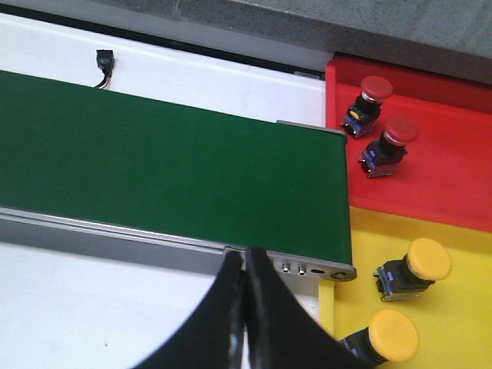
If the camera rolled a full turn around its lens axis, which side of the image would the red button at (377, 86) be on, left or right?
Answer: Right.
Which side of the image, left or right, is nearer to the red button at (377, 86)?
Answer: Right.
Does dragging the yellow button at (393, 336) rightward take it away from the middle of the image?
Answer: Yes.
